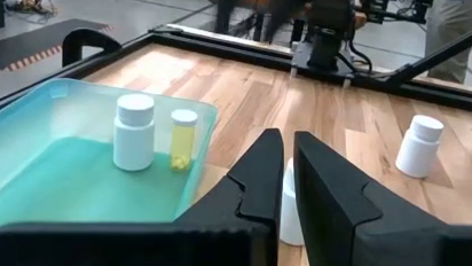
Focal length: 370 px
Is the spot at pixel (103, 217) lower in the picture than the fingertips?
yes
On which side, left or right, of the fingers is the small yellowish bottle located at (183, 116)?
left
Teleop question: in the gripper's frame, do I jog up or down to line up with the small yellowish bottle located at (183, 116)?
down
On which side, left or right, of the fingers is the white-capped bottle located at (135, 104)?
left
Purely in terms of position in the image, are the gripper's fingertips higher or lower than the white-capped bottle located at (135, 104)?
lower
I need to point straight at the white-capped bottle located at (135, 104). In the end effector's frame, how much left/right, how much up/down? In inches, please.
5.2 left / 3.5 down
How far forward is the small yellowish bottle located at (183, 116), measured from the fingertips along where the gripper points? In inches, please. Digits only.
9.9
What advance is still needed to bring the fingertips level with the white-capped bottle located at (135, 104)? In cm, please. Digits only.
24.4
